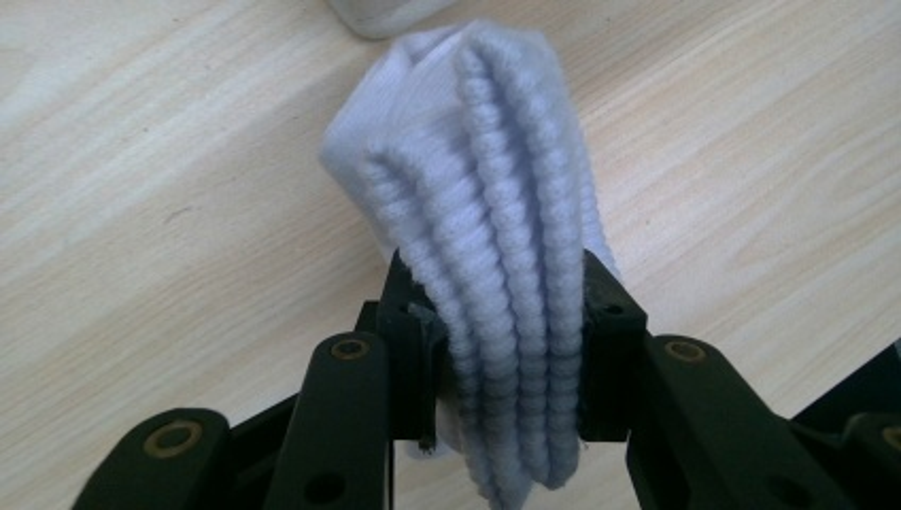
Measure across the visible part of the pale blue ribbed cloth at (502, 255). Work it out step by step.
Real size ≈ 8.9 cm
Endpoints: (406, 36), (575, 419)
Apparent size = √((575 - 406)² + (419 - 36)²) = 419 px
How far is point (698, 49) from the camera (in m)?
0.162
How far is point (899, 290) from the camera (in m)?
0.180
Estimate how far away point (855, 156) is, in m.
0.173
